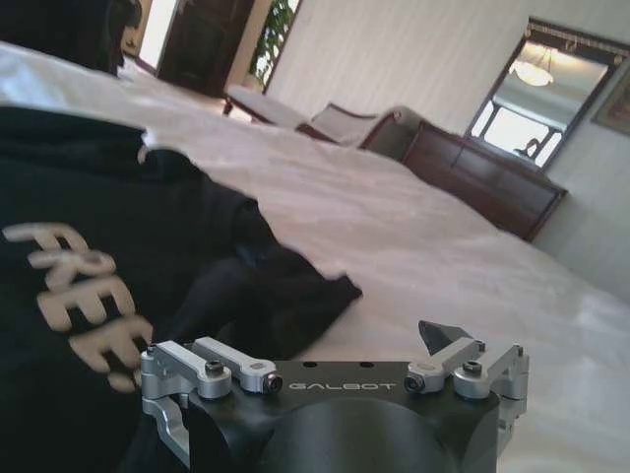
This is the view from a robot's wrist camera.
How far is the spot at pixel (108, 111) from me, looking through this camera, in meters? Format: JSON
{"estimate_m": 0.564}
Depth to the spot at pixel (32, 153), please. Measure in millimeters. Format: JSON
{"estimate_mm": 356}
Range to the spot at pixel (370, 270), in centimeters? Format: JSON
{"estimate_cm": 49.0}
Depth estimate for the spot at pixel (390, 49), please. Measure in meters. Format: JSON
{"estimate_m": 3.605}
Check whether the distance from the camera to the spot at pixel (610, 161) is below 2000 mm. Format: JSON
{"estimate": false}
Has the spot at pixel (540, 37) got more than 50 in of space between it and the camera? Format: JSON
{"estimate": true}
